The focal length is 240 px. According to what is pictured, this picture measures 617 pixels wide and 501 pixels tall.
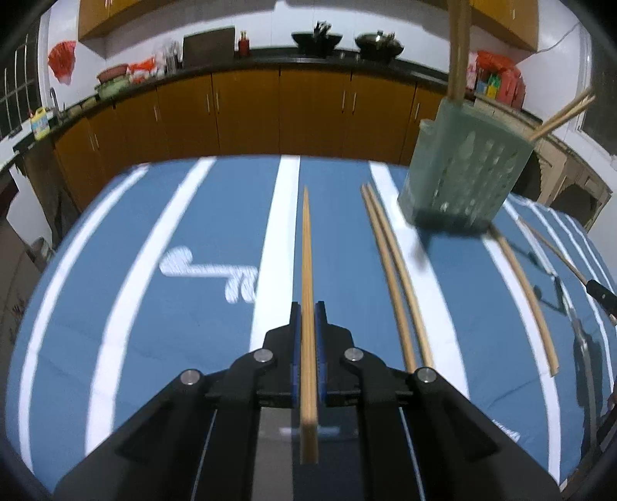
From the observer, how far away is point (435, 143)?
0.594 feet

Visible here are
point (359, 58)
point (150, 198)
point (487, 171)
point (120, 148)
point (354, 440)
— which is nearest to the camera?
point (354, 440)

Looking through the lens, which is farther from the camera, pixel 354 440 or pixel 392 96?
pixel 392 96

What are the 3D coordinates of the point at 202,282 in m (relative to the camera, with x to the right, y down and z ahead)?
(-0.090, 0.026, 0.185)

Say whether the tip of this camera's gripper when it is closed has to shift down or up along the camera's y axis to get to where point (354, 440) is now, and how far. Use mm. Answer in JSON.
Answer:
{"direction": "down", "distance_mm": 82}

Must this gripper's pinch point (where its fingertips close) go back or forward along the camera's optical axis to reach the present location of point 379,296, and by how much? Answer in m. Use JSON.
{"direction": "forward", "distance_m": 0.056}

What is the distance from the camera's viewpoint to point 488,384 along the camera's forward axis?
12.7 cm

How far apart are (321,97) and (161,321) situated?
1317 millimetres

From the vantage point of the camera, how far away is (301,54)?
112.8 centimetres

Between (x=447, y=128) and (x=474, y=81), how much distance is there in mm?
2045

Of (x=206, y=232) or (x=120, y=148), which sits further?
(x=120, y=148)

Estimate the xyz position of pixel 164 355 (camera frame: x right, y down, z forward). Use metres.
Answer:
(-0.106, 0.077, 0.138)

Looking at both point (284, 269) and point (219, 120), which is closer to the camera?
point (284, 269)

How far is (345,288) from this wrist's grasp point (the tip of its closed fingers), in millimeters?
68

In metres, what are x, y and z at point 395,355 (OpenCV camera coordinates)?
(0.063, 0.075, 0.151)

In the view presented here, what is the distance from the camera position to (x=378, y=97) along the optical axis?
1.080 meters

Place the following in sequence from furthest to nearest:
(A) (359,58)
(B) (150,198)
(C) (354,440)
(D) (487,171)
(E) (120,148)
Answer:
(E) (120,148) → (A) (359,58) → (B) (150,198) → (D) (487,171) → (C) (354,440)

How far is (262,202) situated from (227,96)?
1.216m

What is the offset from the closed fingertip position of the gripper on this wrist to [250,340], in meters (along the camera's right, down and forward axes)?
(-0.040, 0.028, 0.025)

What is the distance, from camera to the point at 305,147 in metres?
1.339

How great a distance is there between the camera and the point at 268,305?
17.6 cm

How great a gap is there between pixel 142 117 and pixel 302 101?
105.2 cm

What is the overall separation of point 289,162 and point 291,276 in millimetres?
203

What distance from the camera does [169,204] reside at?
257 millimetres

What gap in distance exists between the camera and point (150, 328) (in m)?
0.151

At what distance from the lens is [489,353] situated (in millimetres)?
146

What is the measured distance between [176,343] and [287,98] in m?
1.321
